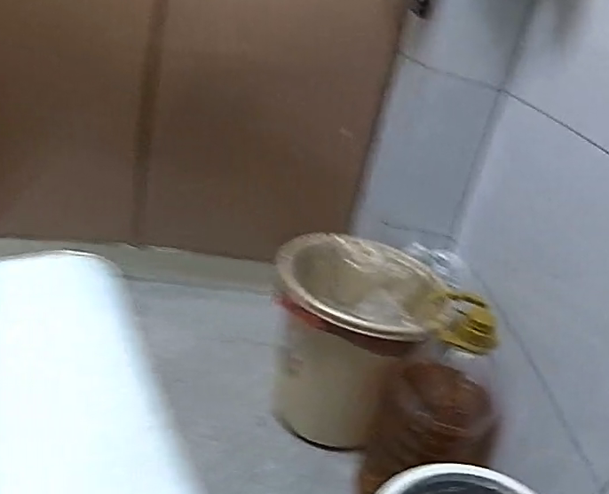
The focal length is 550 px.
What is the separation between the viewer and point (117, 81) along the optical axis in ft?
3.176

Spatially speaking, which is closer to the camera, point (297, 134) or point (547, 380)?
point (547, 380)

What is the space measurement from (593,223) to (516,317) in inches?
7.88

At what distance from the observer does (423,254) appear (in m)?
0.963

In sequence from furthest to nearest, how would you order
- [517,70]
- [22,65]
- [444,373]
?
[22,65]
[517,70]
[444,373]

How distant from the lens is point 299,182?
3.614ft

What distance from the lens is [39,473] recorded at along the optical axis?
21.0 centimetres

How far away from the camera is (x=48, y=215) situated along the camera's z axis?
1.076 meters

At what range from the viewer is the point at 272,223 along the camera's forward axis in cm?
113.9

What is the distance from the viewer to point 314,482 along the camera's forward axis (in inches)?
30.63

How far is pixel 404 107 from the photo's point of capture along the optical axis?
3.060 ft

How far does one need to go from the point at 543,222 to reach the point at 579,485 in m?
0.354

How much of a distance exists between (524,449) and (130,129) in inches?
34.65

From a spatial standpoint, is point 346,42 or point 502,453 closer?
point 502,453

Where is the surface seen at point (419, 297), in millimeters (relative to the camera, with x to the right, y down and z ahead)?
(182, 77, 852)

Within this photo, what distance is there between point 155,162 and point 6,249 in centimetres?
39.9

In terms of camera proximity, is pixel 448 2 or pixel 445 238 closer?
pixel 448 2

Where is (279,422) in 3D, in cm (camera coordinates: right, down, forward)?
(-4.3, 29.4, 88.2)

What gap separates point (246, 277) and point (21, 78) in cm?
64.3

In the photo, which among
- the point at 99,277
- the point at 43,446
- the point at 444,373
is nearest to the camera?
the point at 43,446

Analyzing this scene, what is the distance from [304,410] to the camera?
821 millimetres

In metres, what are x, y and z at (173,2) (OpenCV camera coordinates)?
(-0.229, -0.461, 0.913)

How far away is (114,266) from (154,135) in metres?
0.312
